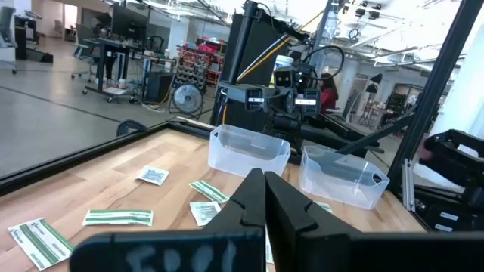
**Scanning the gripper right-to-left across the camera view, does it line up with the green strip at pixel <64, 242> before or after crossing where it is now?
A) before B) after**
B) after

**Would a small rightward step of the gripper, as seen by the wrist camera, shrink its side-to-side gap to the green strip at pixel <64, 242>?
A) no B) yes**
A) no

**To turn away from the green-and-white strip at pixel <98, 216>, should the wrist camera pan left or right?
A) right B) left**
A) right

